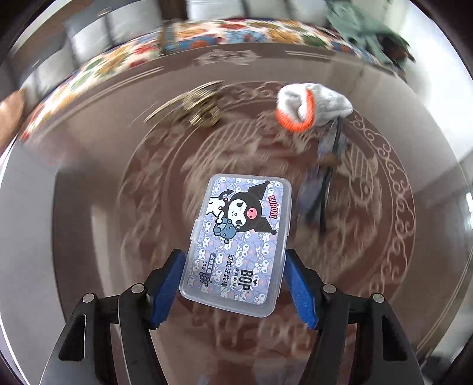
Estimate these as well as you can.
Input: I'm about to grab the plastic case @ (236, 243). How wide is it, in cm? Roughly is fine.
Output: 6cm.
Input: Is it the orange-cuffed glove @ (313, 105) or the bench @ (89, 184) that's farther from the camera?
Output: The bench.
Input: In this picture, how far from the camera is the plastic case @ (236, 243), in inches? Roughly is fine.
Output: 4in.
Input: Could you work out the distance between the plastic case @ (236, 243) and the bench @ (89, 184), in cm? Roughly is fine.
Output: 20cm.
